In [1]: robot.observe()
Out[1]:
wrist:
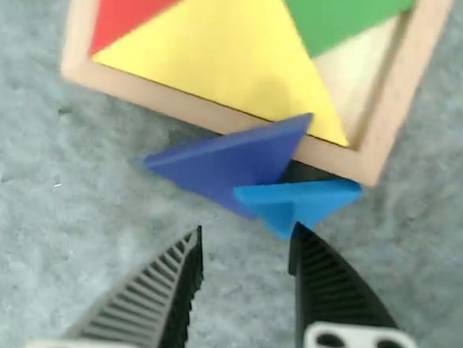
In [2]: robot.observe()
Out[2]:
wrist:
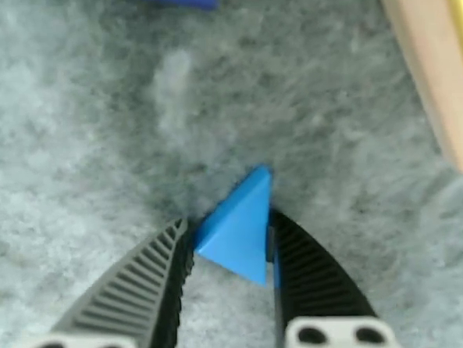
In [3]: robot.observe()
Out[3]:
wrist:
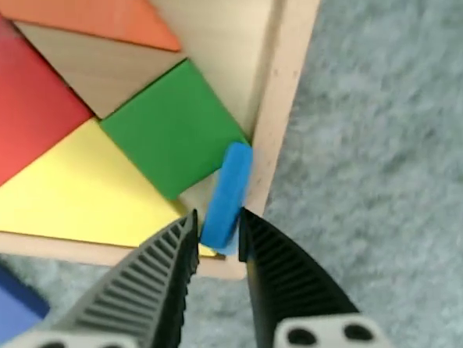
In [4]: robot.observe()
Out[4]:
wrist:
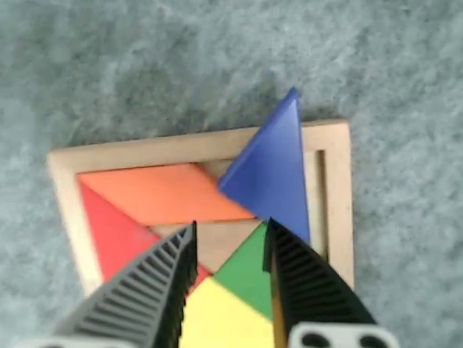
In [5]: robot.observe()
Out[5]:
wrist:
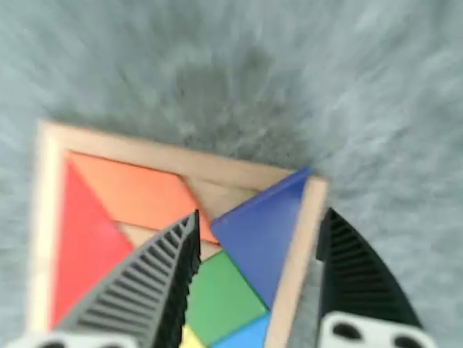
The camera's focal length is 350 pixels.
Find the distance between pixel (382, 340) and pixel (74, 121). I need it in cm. Roughly 14.1 centimetres.
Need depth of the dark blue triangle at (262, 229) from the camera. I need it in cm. Roughly 14.8 centimetres.
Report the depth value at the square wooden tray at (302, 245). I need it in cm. Roughly 14.8 centimetres.
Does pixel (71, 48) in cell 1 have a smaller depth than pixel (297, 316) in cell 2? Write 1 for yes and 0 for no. 0
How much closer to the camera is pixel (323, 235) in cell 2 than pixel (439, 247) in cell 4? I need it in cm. 3.2 centimetres.
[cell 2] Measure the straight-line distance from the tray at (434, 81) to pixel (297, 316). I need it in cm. Roughly 6.8 centimetres.
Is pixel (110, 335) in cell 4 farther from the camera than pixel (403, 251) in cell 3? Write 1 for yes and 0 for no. 0
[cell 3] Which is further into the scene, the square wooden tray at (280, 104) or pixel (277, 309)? The square wooden tray at (280, 104).
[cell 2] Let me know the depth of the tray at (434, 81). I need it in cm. Roughly 9.2 centimetres.
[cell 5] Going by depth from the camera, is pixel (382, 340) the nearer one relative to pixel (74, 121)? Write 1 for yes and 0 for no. 1
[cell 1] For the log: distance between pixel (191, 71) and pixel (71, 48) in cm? Roughly 4.5 centimetres.
